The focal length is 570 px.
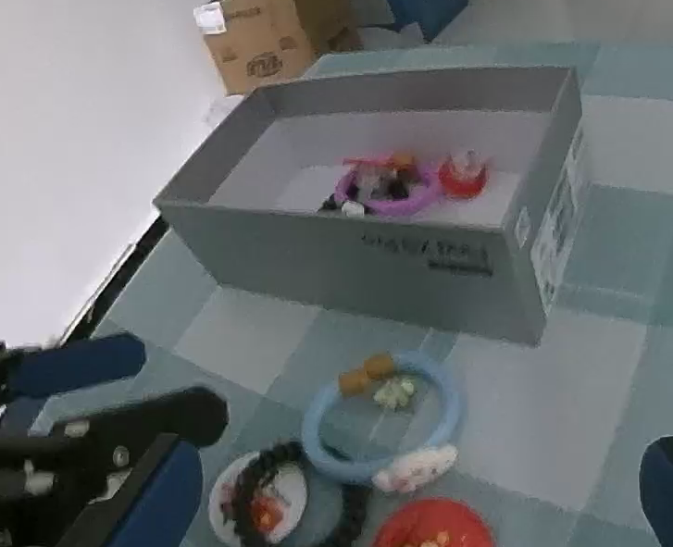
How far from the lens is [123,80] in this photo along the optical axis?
1.027 meters

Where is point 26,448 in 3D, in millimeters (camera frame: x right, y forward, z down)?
(-78, 122, 42)

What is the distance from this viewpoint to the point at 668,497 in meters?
0.085

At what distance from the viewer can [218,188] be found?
30.1 centimetres

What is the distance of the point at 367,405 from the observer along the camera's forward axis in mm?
220

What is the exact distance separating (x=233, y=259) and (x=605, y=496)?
0.193 metres

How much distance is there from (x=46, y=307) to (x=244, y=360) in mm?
912

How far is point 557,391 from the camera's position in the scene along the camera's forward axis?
0.613ft

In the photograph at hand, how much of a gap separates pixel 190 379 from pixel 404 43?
3.545ft

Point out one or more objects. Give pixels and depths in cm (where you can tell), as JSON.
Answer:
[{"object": "black beaded bracelet", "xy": [302, 512]}, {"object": "grey open box", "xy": [371, 276], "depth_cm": 21.9}, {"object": "purple ring", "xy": [386, 194]}, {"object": "light blue ring", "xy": [386, 421]}]

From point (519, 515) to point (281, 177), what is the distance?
23.7cm

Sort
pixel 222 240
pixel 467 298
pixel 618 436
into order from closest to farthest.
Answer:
pixel 618 436 → pixel 467 298 → pixel 222 240

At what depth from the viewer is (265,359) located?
26.0 centimetres

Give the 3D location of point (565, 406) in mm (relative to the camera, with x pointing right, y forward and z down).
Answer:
(78, 182, 46)

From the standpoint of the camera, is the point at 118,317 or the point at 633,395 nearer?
the point at 633,395

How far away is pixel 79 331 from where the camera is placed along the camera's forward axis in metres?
1.029

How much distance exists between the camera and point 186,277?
32.8 centimetres

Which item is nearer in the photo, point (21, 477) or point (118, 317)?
point (21, 477)
